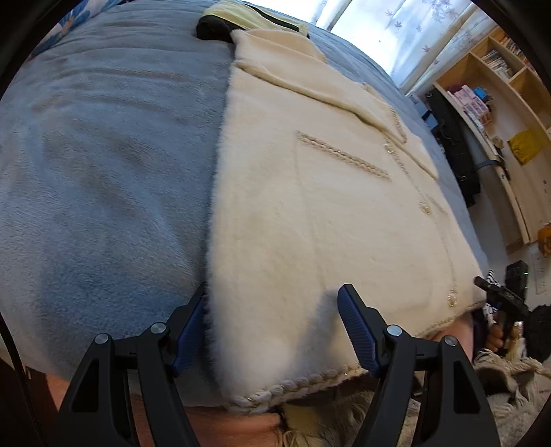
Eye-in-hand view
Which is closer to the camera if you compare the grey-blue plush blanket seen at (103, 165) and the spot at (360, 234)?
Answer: the grey-blue plush blanket seen at (103, 165)
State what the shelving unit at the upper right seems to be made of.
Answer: It seems to be made of light-coloured wood.
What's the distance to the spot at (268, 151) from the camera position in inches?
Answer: 6.3 in
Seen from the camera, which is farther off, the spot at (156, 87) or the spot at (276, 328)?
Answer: the spot at (156, 87)
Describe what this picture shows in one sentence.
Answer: A cream-coloured garment with braided trim is spread over the edge of a bed, with black gripper fingers in the foreground and a shelf in the background.
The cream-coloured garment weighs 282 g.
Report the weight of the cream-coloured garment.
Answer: The cream-coloured garment weighs 282 g.
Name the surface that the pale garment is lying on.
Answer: A bed with a grey-blue cover
